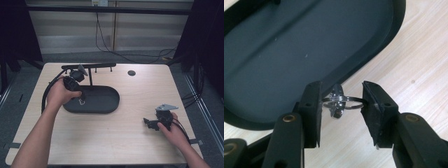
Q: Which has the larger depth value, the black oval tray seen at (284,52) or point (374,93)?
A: black oval tray seen at (284,52)
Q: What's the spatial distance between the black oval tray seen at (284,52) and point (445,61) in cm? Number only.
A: 25.9
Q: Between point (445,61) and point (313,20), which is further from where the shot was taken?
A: point (445,61)
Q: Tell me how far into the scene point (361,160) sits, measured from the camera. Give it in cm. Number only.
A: 24.2
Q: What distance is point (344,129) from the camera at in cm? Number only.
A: 23.4
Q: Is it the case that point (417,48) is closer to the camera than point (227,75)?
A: No.
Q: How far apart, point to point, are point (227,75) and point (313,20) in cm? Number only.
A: 14.2
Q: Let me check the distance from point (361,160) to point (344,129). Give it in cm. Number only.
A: 5.9
